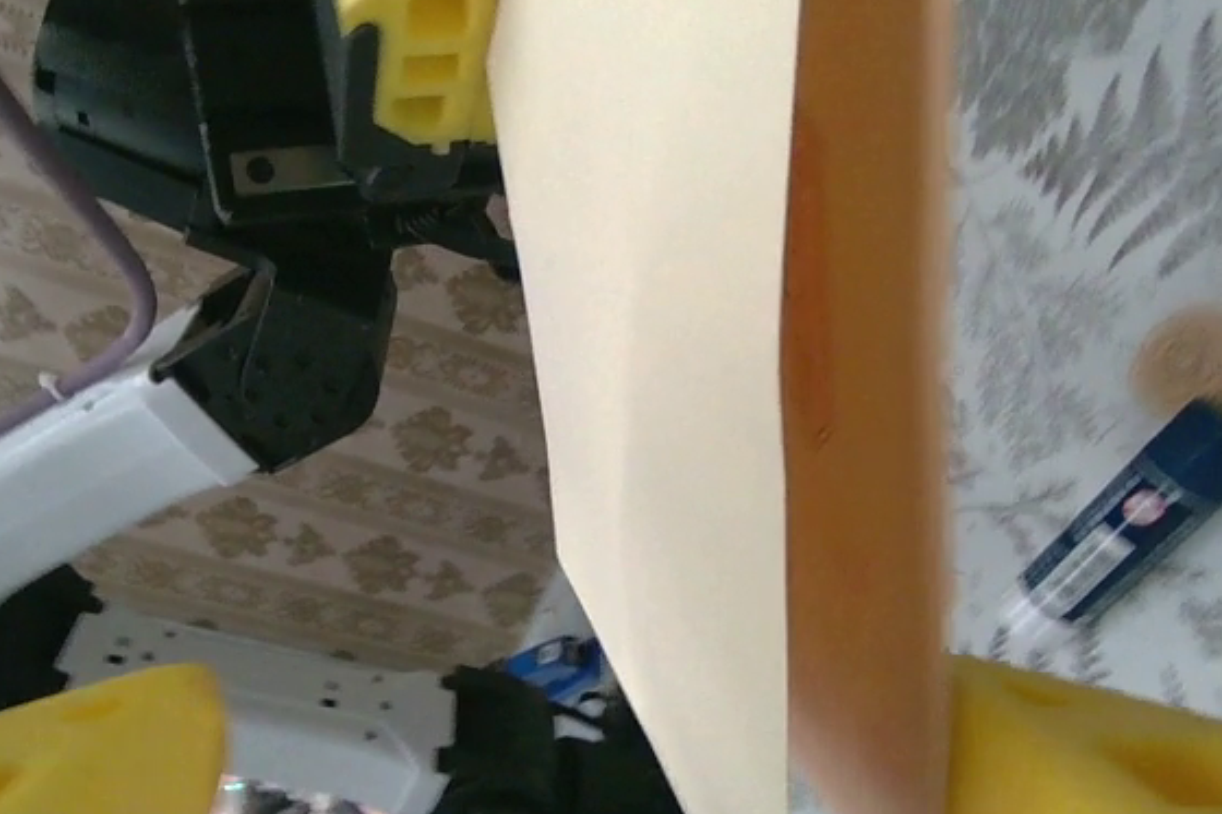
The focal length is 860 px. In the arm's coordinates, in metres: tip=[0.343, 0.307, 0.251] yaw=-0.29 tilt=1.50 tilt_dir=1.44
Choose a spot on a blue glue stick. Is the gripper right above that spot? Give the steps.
Blue glue stick: pixel (1190, 468)
Spot straight below the gripper: right of the picture
Error right in the picture ≈ 0.001 m
Error up in the picture ≈ 0.134 m
Picture right, in the arm's axes = (cos(yaw), sin(yaw)) = (cos(-0.29), sin(-0.29)) = (0.958, -0.286)
Picture up, in the arm's axes = (-sin(yaw), cos(yaw)) = (0.286, 0.958)
Move = error right × picture right + error up × picture up = 0.001 × (0.958, -0.286) + 0.134 × (0.286, 0.958) = (0.039, 0.128) m
New position = tip + move = (0.343, 0.307) + (0.039, 0.128) = (0.382, 0.435) m
Distance to move = √(0.039² + 0.128²) = 0.134 m
Lined up (within 0.02 m)? 0.134 ≥ 0.02, so no
